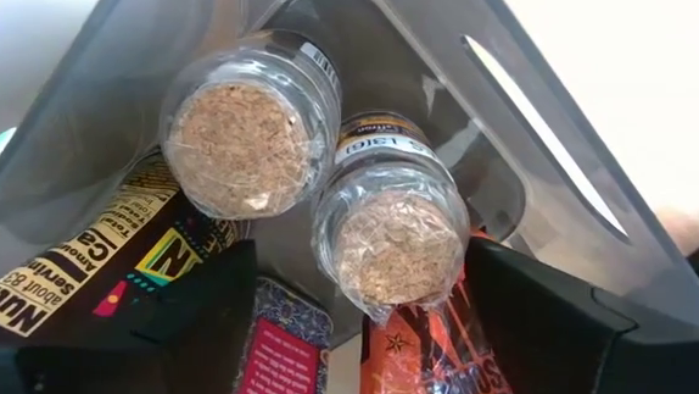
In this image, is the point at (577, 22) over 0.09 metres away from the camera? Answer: yes
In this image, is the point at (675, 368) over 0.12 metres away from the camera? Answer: no
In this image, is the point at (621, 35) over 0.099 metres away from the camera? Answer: yes
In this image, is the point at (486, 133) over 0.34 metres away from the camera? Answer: no
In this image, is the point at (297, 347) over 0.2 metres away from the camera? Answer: no
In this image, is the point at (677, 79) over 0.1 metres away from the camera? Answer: yes
